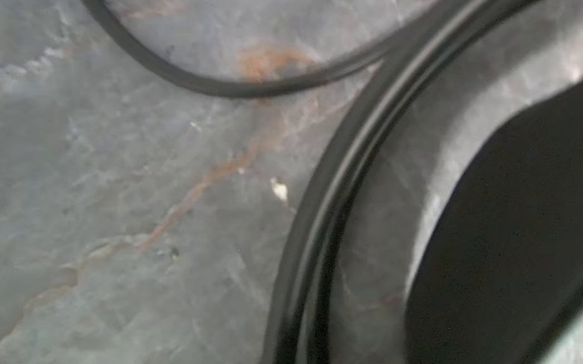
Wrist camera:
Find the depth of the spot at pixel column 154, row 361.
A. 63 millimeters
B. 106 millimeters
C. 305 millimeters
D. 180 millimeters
B
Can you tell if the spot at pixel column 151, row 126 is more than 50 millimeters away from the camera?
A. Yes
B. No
A
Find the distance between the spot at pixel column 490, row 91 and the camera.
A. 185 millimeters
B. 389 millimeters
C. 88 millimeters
C
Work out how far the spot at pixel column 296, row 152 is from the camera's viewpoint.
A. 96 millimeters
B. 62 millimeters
A
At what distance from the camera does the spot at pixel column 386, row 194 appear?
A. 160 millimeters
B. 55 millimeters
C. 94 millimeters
C
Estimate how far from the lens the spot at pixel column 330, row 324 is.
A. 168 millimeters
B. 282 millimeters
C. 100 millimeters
C
